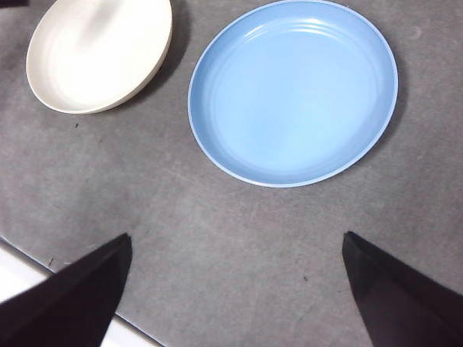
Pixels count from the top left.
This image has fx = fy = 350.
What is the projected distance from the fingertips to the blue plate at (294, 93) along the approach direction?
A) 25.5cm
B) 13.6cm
A)
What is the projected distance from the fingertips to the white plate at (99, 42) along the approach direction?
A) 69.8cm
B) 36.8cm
B)
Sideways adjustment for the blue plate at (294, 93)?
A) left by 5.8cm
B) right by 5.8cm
B)
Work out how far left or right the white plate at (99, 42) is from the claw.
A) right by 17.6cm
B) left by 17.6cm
B)
